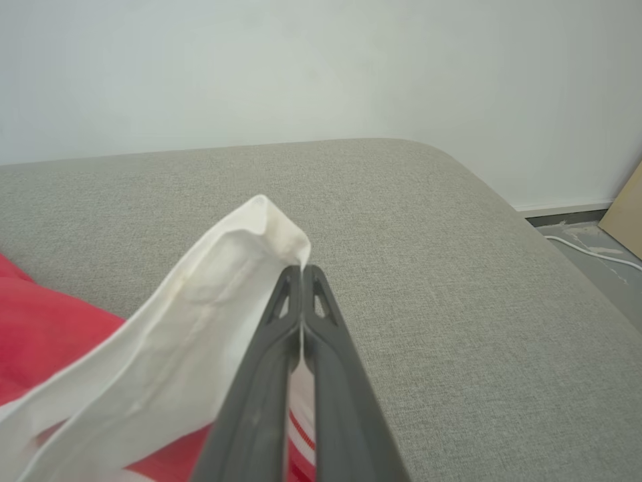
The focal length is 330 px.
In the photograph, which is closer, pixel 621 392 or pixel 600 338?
pixel 621 392

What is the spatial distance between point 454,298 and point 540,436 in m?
0.090

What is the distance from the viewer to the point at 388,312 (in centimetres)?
21.2

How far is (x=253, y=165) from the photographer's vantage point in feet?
1.174

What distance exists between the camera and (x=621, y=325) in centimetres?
20.8

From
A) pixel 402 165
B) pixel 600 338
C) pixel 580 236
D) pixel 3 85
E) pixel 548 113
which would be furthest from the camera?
pixel 580 236

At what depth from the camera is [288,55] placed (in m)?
0.480

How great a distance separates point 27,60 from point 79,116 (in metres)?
0.085

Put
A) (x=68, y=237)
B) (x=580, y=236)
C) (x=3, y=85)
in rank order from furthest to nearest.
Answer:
(x=580, y=236)
(x=3, y=85)
(x=68, y=237)

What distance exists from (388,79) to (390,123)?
2.55 inches

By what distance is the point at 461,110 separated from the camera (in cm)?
55.9

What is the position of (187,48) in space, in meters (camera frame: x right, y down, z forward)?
(-0.180, -0.258, 0.456)

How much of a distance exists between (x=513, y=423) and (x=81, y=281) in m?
0.276

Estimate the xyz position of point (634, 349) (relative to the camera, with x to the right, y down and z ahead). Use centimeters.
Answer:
(18.8, 6.4, 19.2)

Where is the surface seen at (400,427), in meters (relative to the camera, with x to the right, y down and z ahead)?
(0.040, 0.094, 0.161)

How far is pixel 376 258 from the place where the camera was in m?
0.249

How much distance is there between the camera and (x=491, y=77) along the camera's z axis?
1.759 feet

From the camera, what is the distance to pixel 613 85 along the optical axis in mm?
574

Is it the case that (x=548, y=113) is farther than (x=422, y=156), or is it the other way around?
(x=548, y=113)

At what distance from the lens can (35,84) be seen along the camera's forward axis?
44.5cm

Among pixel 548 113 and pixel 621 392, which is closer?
pixel 621 392

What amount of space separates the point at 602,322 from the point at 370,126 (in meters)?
0.429

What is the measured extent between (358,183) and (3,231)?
30.7 cm
